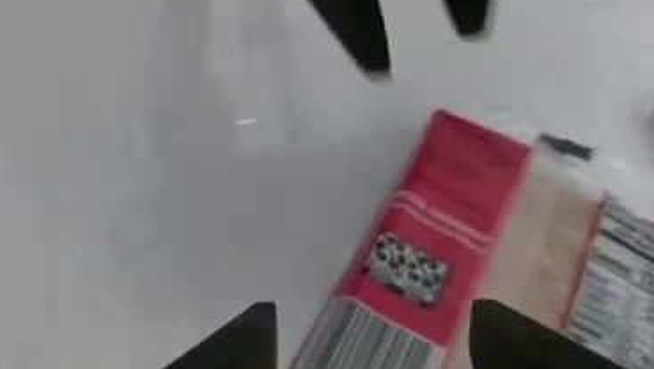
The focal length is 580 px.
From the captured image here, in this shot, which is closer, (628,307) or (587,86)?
(628,307)

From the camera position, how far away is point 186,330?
16.1 centimetres

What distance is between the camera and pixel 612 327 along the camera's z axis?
170mm

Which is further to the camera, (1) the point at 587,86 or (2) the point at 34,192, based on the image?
(1) the point at 587,86

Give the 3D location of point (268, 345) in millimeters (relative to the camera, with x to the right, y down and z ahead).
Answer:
(-9, 25, 87)

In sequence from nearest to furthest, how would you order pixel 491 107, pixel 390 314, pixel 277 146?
pixel 390 314 < pixel 277 146 < pixel 491 107

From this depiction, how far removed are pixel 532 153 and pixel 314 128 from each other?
0.261ft

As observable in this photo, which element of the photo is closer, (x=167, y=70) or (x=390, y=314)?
(x=390, y=314)

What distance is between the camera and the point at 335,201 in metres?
0.20

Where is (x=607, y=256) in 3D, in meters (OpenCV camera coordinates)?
(0.091, 0.024, 0.188)

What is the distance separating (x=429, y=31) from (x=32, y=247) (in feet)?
0.58

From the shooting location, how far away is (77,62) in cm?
21.3

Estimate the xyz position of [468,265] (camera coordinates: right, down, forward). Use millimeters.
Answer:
(43, 24, 172)

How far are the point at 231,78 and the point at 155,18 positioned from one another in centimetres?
4.4

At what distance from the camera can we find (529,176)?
20.1cm

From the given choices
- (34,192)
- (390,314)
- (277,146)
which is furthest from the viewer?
(277,146)

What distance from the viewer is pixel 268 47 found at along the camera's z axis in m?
0.23

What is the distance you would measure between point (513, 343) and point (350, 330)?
0.247ft

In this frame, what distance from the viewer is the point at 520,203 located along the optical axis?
192mm

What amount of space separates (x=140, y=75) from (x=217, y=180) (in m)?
0.06

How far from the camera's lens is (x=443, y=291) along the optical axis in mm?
166

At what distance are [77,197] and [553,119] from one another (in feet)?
0.59

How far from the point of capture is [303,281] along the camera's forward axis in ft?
0.58
